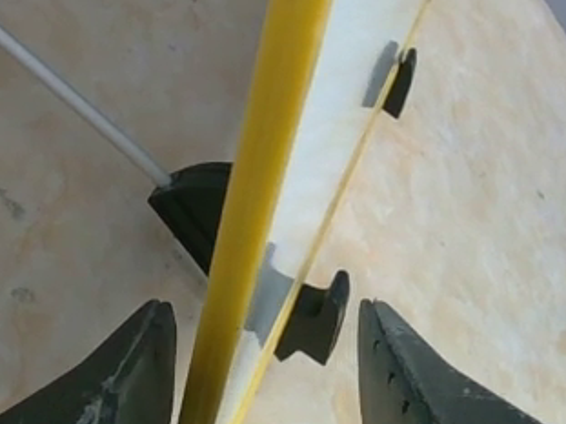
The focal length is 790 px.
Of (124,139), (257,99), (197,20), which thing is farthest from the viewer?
(197,20)

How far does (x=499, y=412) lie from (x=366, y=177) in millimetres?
261

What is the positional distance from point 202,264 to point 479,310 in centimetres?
19.0

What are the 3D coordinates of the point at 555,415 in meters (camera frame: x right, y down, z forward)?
(0.140, 0.105, 0.405)

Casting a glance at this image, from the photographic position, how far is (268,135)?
0.09 metres

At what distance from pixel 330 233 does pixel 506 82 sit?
0.29m

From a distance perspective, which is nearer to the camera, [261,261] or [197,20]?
[261,261]

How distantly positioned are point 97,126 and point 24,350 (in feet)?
0.25

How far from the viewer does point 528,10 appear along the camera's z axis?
67.3 centimetres

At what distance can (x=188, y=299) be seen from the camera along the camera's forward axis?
245 mm

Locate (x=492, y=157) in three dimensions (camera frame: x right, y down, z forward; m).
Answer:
(0.126, -0.033, 0.478)

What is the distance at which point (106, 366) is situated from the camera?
109 mm

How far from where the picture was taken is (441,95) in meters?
0.46

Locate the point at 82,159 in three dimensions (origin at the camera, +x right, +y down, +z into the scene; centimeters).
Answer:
(-6.0, -1.6, 23.4)

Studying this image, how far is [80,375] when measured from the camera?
105 mm

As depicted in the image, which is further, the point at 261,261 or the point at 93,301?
the point at 93,301

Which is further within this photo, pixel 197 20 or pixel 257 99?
pixel 197 20

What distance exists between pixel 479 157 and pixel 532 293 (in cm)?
8.4

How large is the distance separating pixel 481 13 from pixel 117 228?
41.4 cm

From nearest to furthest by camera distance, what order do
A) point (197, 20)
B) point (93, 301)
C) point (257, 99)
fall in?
1. point (257, 99)
2. point (93, 301)
3. point (197, 20)

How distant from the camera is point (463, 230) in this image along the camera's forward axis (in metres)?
0.41

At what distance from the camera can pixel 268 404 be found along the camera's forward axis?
0.829 ft

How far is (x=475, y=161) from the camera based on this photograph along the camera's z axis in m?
0.46
